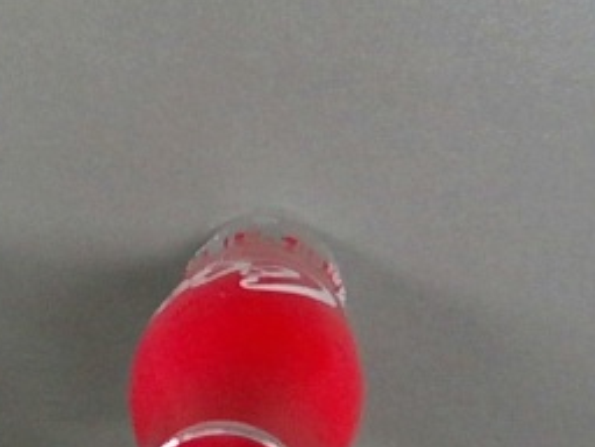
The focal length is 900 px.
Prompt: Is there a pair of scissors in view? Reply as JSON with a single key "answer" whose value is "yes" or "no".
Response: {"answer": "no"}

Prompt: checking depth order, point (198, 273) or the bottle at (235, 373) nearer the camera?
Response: bottle at (235, 373)

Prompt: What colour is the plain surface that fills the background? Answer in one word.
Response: Grey

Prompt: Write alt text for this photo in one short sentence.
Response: A red bottle with white script lettering, seen from above against a plain grey surface.

